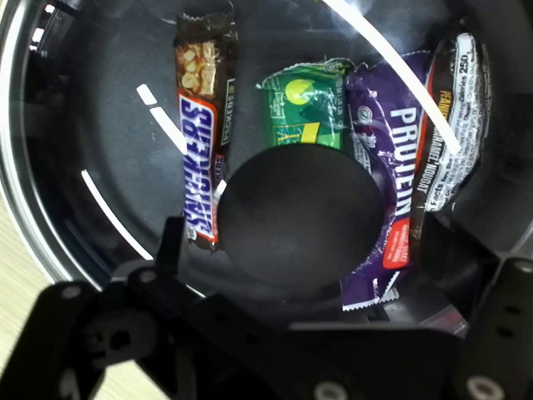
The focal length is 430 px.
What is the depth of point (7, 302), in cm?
32.3
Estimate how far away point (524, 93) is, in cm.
21.5
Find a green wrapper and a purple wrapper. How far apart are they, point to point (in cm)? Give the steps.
Green wrapper: at (304, 90), depth ≈ 22.3 cm
Purple wrapper: at (385, 108), depth ≈ 21.9 cm
Offset in the image plane ≈ 4.2 cm
Depth offset = 22.3 − 21.9 = 0.4 cm
Total distance = √(offset in the image plane² + depth offset²) = √(4.2² + 0.4²) = 4.2 cm
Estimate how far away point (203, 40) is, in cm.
21.9
